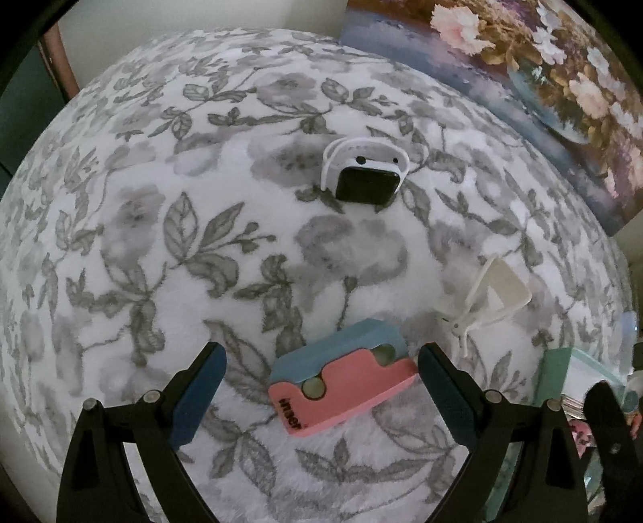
The depth of the spot at pixel (x=399, y=339) exceeds that of the spot at pixel (x=466, y=378) by 3.7 centimetres.
The spot at pixel (x=315, y=263) and the spot at pixel (x=263, y=389) differ in depth, and the closer of them is the spot at pixel (x=263, y=389).
The estimated distance from the spot at pixel (x=113, y=236) to the spot at pixel (x=123, y=311) is 5.8 centimetres.
The distance between the lens and the spot at pixel (x=123, y=311) is 11.9 centimetres.
The distance of the spot at pixel (x=263, y=389) from the spot at pixel (x=315, y=263) is about 7.5 centimetres.
From the viewpoint of this photo, the spot at pixel (x=434, y=264) is 14.7 centimetres away.
